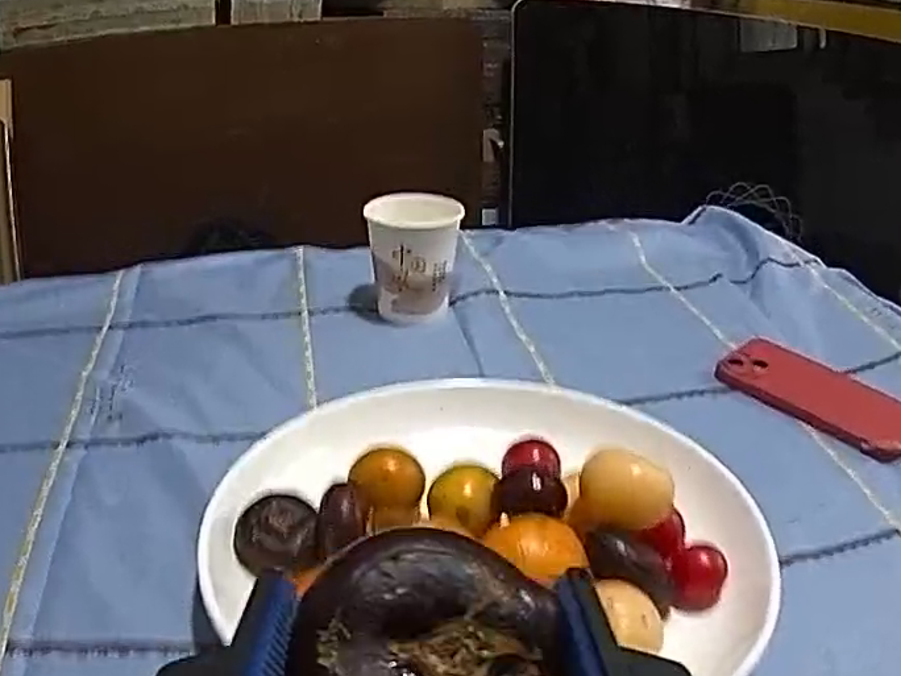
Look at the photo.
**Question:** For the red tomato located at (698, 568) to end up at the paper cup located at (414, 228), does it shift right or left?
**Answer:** left

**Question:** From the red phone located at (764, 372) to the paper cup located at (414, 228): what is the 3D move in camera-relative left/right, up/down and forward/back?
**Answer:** left: 24.5 centimeters, then up: 9.9 centimeters, then forward: 2.2 centimeters

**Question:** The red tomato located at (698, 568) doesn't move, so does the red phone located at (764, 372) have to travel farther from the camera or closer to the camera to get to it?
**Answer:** closer

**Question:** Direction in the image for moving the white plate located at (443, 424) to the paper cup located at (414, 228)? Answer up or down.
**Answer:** up

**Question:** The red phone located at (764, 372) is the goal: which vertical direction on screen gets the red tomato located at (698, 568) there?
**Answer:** up

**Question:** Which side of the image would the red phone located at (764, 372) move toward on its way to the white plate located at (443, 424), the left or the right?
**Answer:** left

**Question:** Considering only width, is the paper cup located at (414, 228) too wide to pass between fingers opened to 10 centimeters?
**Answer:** no

